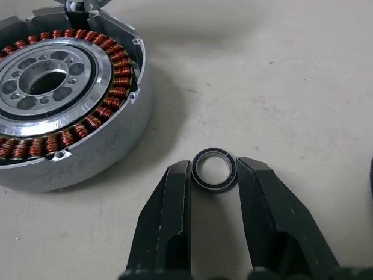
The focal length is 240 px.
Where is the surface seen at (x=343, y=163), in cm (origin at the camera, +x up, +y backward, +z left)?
(-1.1, -10.5, -7.0)

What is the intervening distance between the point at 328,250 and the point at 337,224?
0.151ft

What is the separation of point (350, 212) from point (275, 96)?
6.3 cm

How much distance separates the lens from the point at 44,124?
0.09 metres

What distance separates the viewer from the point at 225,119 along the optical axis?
4.72 inches

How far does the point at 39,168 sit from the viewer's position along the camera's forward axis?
8.3cm

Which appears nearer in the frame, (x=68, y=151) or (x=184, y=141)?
(x=68, y=151)

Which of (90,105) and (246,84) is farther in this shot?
(246,84)

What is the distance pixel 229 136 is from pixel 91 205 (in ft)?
0.23

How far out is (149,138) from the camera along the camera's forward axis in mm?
116

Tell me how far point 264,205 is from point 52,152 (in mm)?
77

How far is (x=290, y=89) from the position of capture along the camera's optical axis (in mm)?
126

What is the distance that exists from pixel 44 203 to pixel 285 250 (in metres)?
0.10

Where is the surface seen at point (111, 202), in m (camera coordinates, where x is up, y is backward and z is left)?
(-0.027, -0.101, 0.032)

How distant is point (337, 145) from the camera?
10.9 cm

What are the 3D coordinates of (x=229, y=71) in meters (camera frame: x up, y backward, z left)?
(0.039, -0.135, -0.025)

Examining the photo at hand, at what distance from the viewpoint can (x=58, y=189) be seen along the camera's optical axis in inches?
4.12

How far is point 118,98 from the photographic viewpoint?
0.10m

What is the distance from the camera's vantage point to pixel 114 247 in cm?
9.1

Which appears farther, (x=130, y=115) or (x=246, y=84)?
(x=246, y=84)

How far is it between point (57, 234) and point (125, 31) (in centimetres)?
9.7
